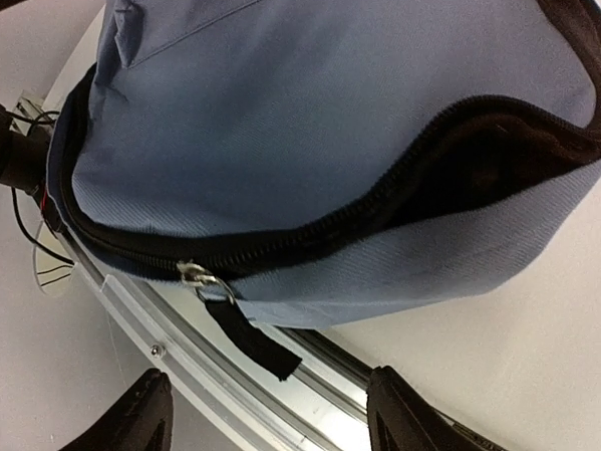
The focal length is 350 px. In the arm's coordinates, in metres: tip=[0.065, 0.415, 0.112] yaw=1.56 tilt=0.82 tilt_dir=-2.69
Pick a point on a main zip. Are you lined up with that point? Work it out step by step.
Main zip: at (193, 272)
Going straight down, the gripper lands at: (359, 337)
Offset right in the image ≈ -0.018 m
Offset up in the image ≈ 0.033 m
Image right, in the arm's axes = (cos(yaw), sin(yaw)) = (cos(1.56), sin(1.56)) = (0.011, 1.000)
Image up, in the arm's axes = (-sin(yaw), cos(yaw)) = (-1.000, 0.011)
Move = offset right × image right + offset up × image up = -0.018 × (0.011, 1.000) + 0.033 × (-1.000, 0.011) = (-0.033, -0.018) m
New position = tip + move = (0.065, 0.415) + (-0.033, -0.018) = (0.032, 0.397) m
Distance to move = √((-0.033)² + (-0.018)²) = 0.038 m
Lined up (within 0.02 m)? 0.038 ≥ 0.02, so no
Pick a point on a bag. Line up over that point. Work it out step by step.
Bag: at (250, 160)
Going straight down, the gripper lands at: (359, 337)
Offset right in the image ≈ -0.030 m
Offset up in the image ≈ 0.089 m
Image right, in the arm's axes = (cos(yaw), sin(yaw)) = (cos(1.56), sin(1.56)) = (0.011, 1.000)
Image up, in the arm's axes = (-sin(yaw), cos(yaw)) = (-1.000, 0.011)
Move = offset right × image right + offset up × image up = -0.030 × (0.011, 1.000) + 0.089 × (-1.000, 0.011) = (-0.089, -0.029) m
New position = tip + move = (0.065, 0.415) + (-0.089, -0.029) = (-0.024, 0.386) m
Distance to move = √((-0.089)² + (-0.029)²) = 0.094 m
Lined up before the move (within 0.02 m)? 0.094 ≥ 0.02, so no
